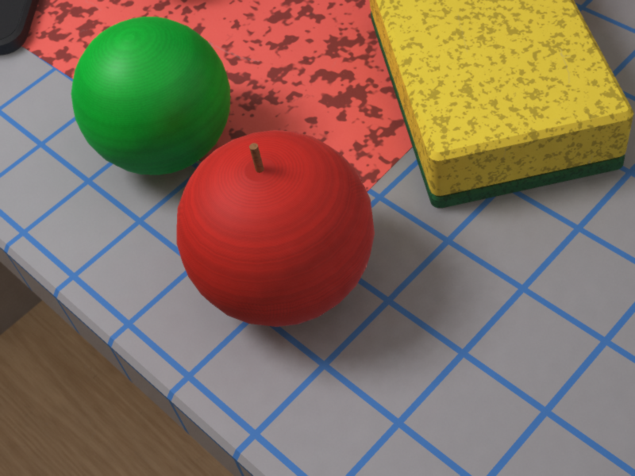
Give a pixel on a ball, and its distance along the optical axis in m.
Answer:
[151,95], 0.315 m

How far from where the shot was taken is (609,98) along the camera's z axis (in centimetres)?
31.5

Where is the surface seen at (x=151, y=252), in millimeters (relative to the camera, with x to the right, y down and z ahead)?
(-59, 5, 337)

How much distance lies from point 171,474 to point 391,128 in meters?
1.00

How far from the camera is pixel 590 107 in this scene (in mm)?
314

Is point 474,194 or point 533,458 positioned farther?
point 474,194

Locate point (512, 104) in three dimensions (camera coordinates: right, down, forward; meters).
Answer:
(0.066, -0.045, 0.319)

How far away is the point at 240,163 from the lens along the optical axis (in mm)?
280

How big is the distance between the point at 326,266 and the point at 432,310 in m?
0.05

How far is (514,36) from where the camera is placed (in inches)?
13.31

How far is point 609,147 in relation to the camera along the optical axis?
0.32m

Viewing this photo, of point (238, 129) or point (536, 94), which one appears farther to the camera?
point (238, 129)

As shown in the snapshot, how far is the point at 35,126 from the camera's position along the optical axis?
38.3 cm

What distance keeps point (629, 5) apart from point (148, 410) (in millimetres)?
1068

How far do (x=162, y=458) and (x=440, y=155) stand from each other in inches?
41.50

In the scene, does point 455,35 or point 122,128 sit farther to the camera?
point 455,35

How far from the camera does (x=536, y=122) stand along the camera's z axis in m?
0.31

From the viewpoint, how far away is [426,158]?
1.045 feet
